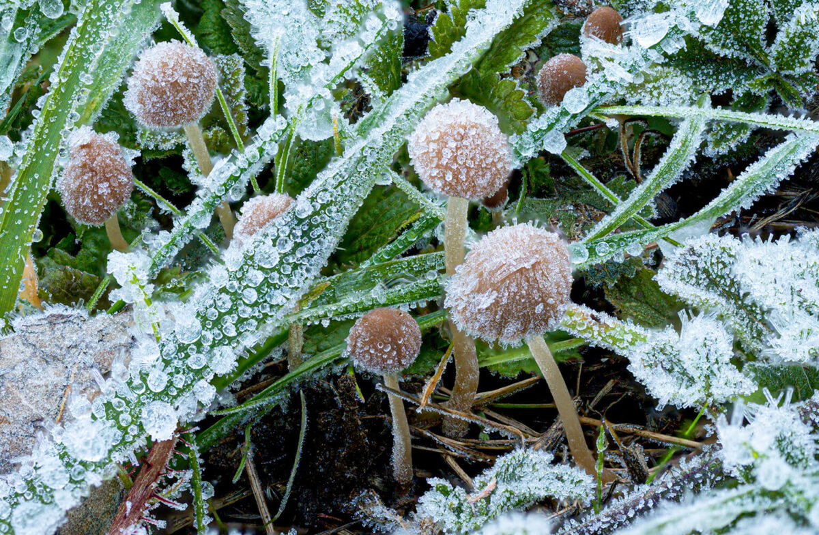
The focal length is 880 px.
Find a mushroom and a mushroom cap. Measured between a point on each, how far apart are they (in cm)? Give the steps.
Mushroom: pixel (462, 177), depth ≈ 12.6 cm
Mushroom cap: pixel (511, 284), depth ≈ 11.8 cm
Difference across the image ≈ 1.6 cm
Depth difference = 12.6 - 11.8 = 0.8 cm
Total distance = √(difference across the image² + depth difference²) = √(1.6² + 0.8²) = 1.8 cm
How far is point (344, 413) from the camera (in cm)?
15.7
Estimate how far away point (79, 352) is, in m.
0.154
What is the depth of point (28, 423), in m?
0.145
